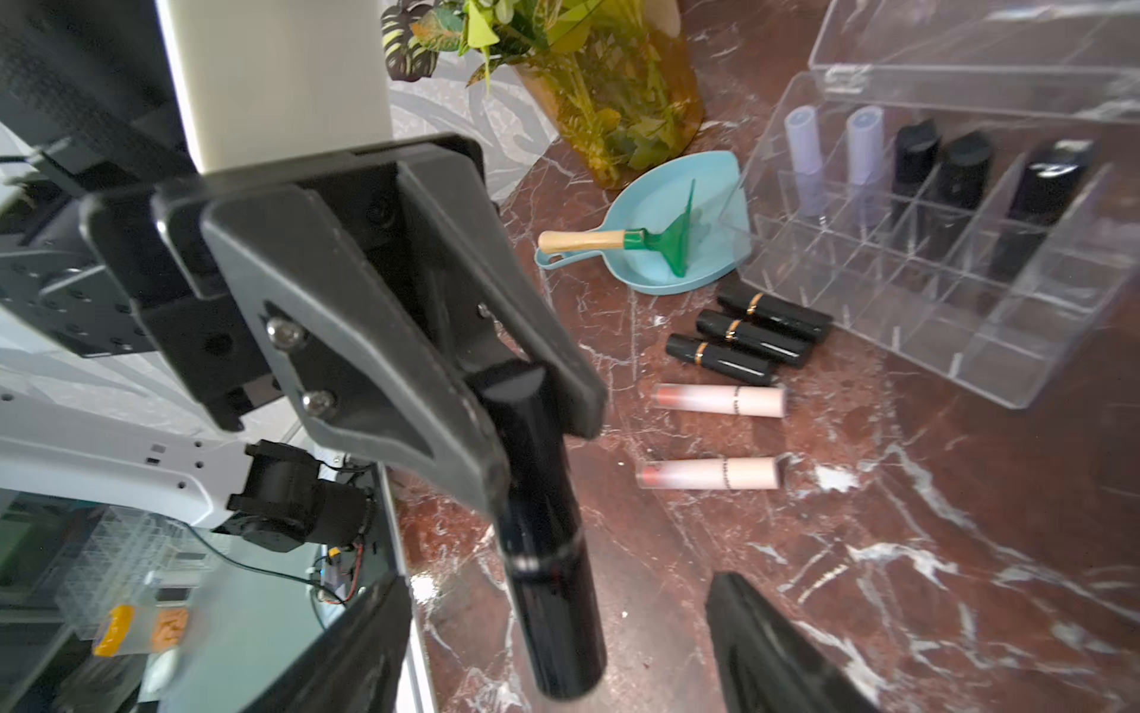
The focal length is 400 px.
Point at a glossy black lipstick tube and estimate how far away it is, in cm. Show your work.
Pixel: (773, 345)
Endpoints: (697, 318), (807, 357)
Size in pixels = √((807 - 697)² + (357 - 318)²) = 117 px
True size ≈ 8.0 cm
Distance = focal length × true size / size in pixels = 400 × 8.0 / 117 = 27.4 cm
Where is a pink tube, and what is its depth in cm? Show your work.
Pixel: (710, 399)
Endpoints: (652, 393), (785, 403)
Size in pixels = √((785 - 652)² + (403 - 393)²) = 133 px
True size ≈ 9.1 cm
Distance = focal length × true size / size in pixels = 400 × 9.1 / 133 = 27.4 cm
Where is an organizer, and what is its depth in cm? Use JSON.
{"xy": [1023, 72], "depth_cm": 18.2}
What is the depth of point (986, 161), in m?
0.197
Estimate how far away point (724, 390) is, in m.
0.282
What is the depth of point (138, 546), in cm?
65.5
